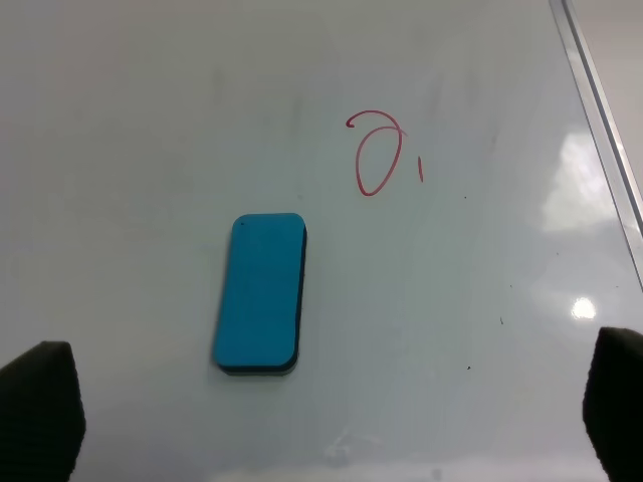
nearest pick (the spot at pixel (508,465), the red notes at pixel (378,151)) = spot at pixel (508,465)
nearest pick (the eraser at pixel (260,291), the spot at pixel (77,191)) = eraser at pixel (260,291)
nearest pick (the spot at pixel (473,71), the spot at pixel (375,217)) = spot at pixel (375,217)
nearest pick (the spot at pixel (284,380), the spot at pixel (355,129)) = spot at pixel (284,380)
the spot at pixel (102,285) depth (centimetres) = 42
